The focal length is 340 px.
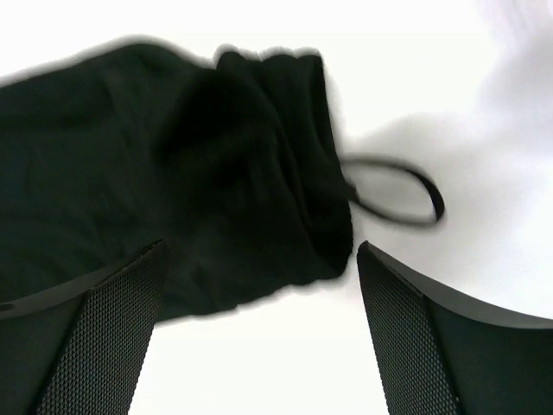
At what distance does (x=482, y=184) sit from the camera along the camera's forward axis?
20.3 centimetres

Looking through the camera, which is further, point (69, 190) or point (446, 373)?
point (69, 190)

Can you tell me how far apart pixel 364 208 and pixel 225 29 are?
0.144 meters

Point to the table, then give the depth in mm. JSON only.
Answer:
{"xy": [259, 363], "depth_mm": 295}

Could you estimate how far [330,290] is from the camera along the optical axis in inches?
9.96

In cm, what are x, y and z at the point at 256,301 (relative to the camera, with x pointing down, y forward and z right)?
(7.0, 26.6, -1.6)

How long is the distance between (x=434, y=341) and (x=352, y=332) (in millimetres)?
195

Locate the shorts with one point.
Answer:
[173, 147]

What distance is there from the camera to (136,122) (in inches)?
8.80

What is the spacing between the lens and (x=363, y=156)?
0.214m

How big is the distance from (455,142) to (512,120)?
30mm

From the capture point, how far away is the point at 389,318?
0.108 meters

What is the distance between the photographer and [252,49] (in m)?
0.208

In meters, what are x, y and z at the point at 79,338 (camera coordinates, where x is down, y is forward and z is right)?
(0.031, 0.083, -0.049)

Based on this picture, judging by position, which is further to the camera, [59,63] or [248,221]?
[59,63]

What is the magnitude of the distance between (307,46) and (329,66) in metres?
0.018

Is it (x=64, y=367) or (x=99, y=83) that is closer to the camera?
(x=64, y=367)

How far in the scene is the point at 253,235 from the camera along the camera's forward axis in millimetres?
203

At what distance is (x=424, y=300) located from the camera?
0.086 metres
